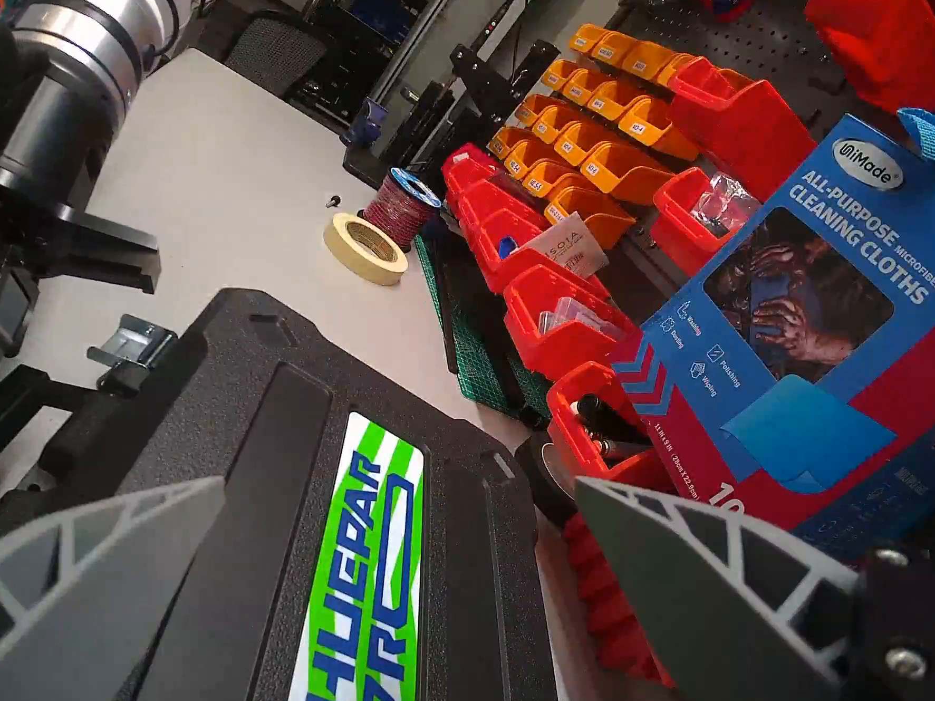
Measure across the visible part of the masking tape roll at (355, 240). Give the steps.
Real size ≈ 11.2 cm
Opposite edges: (327, 225), (403, 273)
Apparent size = √((403 − 327)² + (273 − 225)²) = 90 px
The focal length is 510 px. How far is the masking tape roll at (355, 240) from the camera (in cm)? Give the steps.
Distance from the camera = focal length × real size ÷ apparent size = 510 × 11.2 ÷ 90 = 63.5 cm
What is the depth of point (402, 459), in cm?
24.1
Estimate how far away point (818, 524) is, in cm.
24.3
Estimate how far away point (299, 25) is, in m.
1.603
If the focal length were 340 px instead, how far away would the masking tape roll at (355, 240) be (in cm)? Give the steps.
Distance from the camera = focal length × real size ÷ apparent size = 340 × 11.2 ÷ 90 = 42.3 cm
